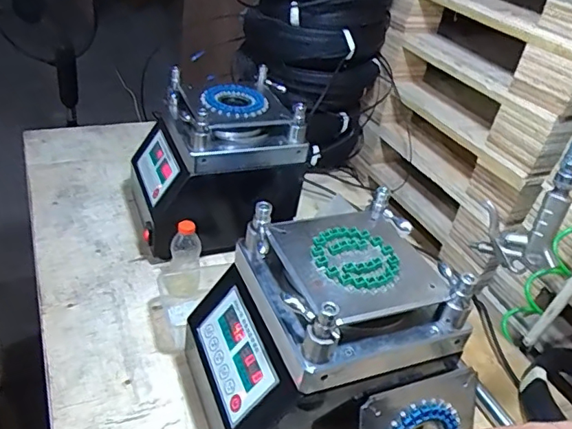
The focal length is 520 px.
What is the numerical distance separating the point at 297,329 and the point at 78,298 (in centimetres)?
46.9

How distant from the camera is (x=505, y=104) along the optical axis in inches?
40.63

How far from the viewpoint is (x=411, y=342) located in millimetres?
578

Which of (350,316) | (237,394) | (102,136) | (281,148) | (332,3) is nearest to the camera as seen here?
(350,316)

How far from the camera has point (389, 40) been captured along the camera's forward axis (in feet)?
4.152

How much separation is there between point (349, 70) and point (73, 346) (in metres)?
0.816

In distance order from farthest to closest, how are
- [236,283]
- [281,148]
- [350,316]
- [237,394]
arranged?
[281,148] > [236,283] > [237,394] > [350,316]

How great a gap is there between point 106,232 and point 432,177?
76.0cm

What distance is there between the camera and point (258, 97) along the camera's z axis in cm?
95.9

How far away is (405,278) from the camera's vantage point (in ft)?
1.966

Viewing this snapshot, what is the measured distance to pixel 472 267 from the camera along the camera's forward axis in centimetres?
118.9

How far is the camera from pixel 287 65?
1.164 metres

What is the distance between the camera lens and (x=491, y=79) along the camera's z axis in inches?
42.64

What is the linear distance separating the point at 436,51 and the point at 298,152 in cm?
48.4

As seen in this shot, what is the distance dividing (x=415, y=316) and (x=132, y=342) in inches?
17.67

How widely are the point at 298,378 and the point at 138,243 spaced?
55.4cm

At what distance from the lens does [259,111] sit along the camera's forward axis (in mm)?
912

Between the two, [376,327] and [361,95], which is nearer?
[376,327]

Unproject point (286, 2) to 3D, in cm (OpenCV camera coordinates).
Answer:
(0.0, -47.1, 114.9)

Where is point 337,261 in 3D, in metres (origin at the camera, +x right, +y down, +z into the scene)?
(0.060, 0.055, 0.609)

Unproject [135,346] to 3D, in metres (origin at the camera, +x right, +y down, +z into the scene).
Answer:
(-0.236, 0.207, 0.797)

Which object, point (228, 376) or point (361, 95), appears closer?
point (228, 376)

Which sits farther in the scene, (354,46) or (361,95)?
(361,95)
